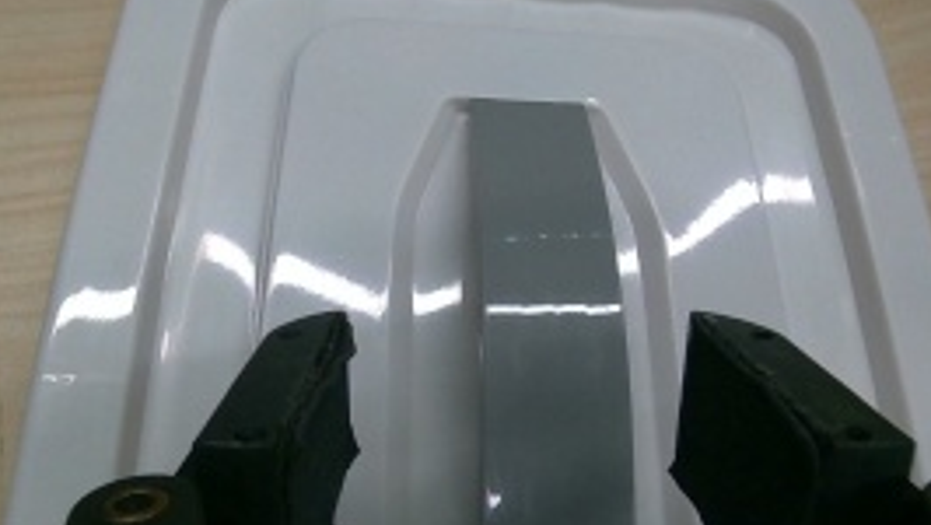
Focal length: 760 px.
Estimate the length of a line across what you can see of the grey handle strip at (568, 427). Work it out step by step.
True size ≈ 2.4 cm
Edges: (484, 429), (627, 427)
Apparent size = √((627 − 484)² + (429 − 427)²) = 143 px
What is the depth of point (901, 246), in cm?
16.5
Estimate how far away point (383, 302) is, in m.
0.152
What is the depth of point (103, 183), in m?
0.147
